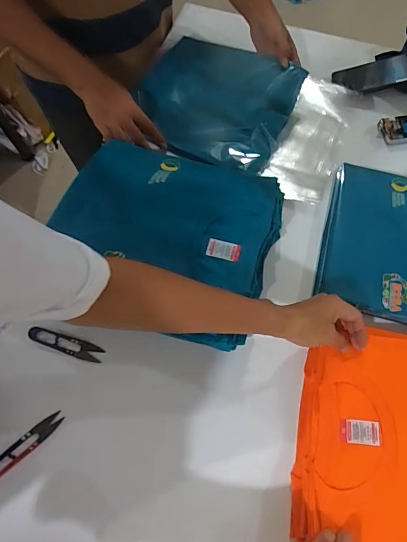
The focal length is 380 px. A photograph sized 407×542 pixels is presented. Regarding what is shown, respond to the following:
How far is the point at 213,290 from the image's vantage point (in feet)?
1.56

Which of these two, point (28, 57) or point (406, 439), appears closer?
point (406, 439)

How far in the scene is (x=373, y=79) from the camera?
2.477ft

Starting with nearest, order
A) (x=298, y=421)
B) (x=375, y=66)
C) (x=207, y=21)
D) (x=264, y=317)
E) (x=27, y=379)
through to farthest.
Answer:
1. (x=264, y=317)
2. (x=298, y=421)
3. (x=27, y=379)
4. (x=375, y=66)
5. (x=207, y=21)

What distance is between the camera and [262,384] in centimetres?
58.2

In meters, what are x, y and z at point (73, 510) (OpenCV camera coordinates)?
(-0.164, 0.312, 0.543)

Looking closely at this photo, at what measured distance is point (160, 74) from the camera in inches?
31.99

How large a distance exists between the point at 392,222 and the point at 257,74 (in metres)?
0.40

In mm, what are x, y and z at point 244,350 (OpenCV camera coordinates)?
(68, 124, 605)

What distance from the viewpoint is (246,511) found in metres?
0.52

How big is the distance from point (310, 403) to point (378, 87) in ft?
2.17

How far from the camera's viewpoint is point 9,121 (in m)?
1.75

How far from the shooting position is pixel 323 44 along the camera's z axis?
2.899ft

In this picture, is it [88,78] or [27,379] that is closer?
[27,379]

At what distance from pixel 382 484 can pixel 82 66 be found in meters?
0.80

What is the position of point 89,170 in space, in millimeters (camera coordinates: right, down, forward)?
(-169, -155, 607)

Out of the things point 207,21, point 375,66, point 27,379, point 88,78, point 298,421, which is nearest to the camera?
point 298,421

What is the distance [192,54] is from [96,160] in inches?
15.39

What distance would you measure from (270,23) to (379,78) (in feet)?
0.84

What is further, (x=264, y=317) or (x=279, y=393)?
(x=279, y=393)

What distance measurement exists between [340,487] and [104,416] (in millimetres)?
338

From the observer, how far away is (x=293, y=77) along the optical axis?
728 mm

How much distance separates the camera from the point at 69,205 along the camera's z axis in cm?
57.5
